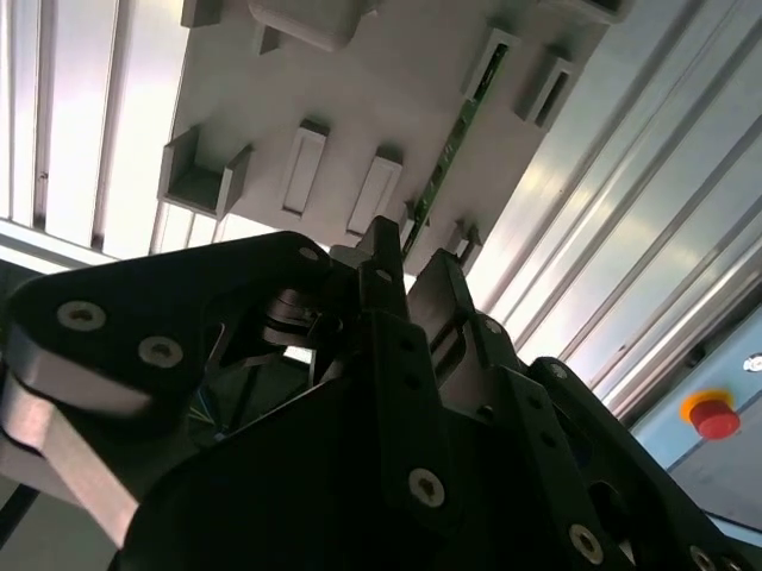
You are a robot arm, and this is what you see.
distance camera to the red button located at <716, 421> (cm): 33.4
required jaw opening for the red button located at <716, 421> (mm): 28
